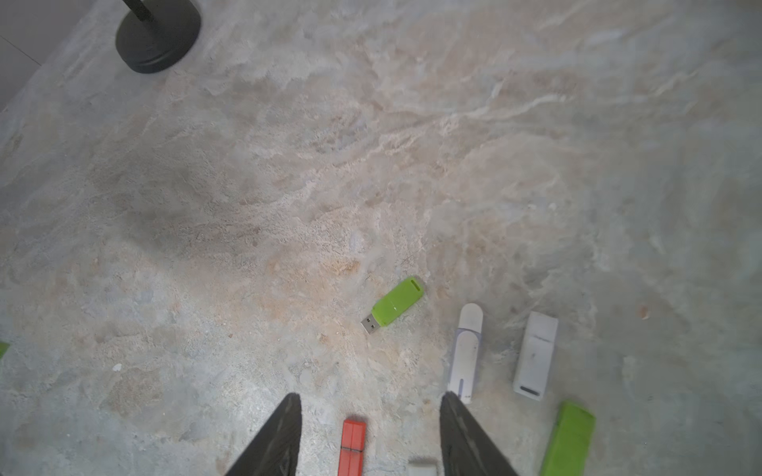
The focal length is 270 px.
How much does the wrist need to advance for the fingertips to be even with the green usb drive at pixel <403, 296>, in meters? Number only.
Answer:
0.122
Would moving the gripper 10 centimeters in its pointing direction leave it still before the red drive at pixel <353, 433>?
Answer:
No
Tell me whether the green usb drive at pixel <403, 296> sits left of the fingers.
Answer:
No
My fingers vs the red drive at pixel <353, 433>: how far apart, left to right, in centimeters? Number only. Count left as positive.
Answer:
1.4
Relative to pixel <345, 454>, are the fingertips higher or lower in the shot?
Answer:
Higher
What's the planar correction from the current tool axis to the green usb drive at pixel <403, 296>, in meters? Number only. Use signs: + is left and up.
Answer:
-0.026, -0.044
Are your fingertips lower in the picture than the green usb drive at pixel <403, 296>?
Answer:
Yes
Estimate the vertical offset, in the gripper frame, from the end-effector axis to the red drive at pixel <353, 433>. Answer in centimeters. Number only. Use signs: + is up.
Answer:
-12.0
